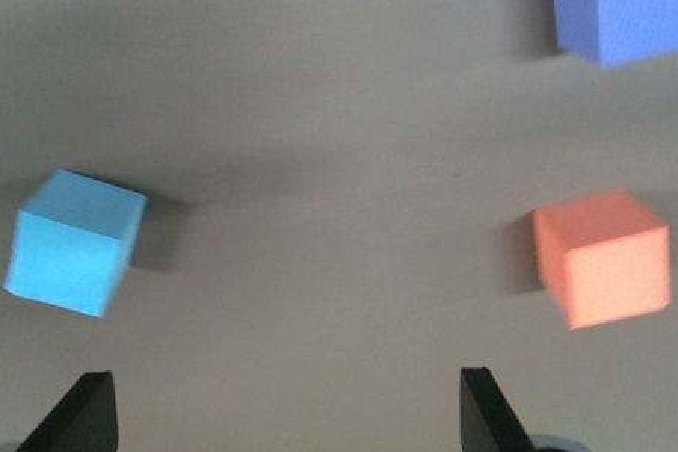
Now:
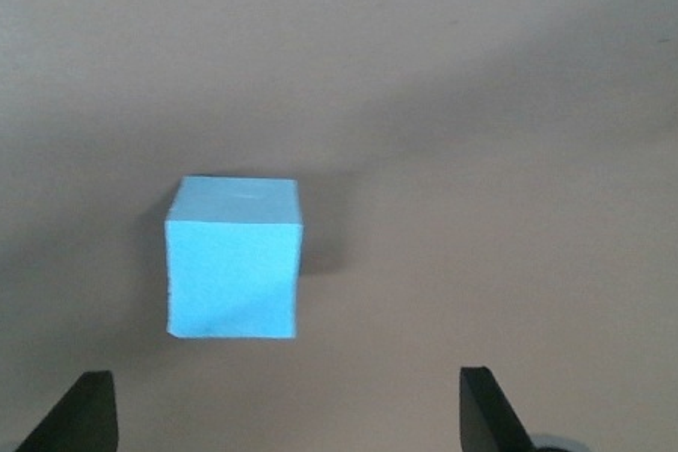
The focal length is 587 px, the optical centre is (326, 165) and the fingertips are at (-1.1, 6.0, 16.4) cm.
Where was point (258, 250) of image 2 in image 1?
[85, 249]
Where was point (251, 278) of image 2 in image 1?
[75, 267]
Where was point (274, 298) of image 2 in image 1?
[89, 285]
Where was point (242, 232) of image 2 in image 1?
[74, 233]
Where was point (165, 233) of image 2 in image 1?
[16, 218]
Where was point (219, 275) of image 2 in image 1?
[52, 258]
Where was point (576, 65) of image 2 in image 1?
[383, 174]
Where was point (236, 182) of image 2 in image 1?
[97, 186]
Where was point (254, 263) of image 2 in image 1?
[79, 257]
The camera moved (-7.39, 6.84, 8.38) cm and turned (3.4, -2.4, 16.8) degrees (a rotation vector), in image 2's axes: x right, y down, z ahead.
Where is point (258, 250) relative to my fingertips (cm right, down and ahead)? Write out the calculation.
Match in image 1: (85, 249)
Lens distortion: small
Without the rotation = (85, 249) rotated by (-3.4, 2.4, -16.8) degrees = (149, 346)
Parallax in x = 149 − 258 = -109 px
Pixels from centre = 149 − 326 = -177 px
Depth = (focal length × move right − pixels from centre × move ahead) / parallax = (587 × (-7.39) − (-177) × 8.38) / (-109) = (-4337.93 − (-1483.26)) / (-109) = -2854.67 / (-109) = 26.2 cm
Right of the camera = (x − centre x) × depth / focal length = (258 − 326) × 26.2 / 587 = -3.0 cm
Down from the camera = (y − centre y) × depth / focal length = (250 − 165) × 26.2 / 587 = 3.8 cm
From the fingertips = (right, down, depth) − fingertips = (-3.0, 3.8, 26.2) − (-1.1, 6.0, 16.4) = (-1.9, -2.2, 9.8) cm
If I closed now, would that point be between the fingertips? no
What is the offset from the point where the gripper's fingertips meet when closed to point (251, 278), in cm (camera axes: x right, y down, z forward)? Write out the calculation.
Match in image 1: (75, 267)
Lens distortion: small
Without the rotation = (75, 267) rotated by (-3.4, 2.4, -16.8) degrees = (145, 366)
Parallax in x = 145 − 251 = -106 px
Pixels from centre = 145 − 326 = -181 px
Depth = (focal length × move right − pixels from centre × move ahead) / parallax = (587 × (-7.39) − (-181) × 8.38) / (-106) = (-4337.93 − (-1516.78)) / (-106) = -2821.15 / (-106) = 26.6 cm
Right of the camera = (x − centre x) × depth / focal length = (251 − 326) × 26.6 / 587 = -3.4 cm
Down from the camera = (y − centre y) × depth / focal length = (278 − 165) × 26.6 / 587 = 5.1 cm
From the fingertips = (right, down, depth) − fingertips = (-3.4, 5.1, 26.6) − (-1.1, 6.0, 16.4) = (-2.3, -0.9, 10.2) cm
If I closed now, would that point be between the fingertips? no
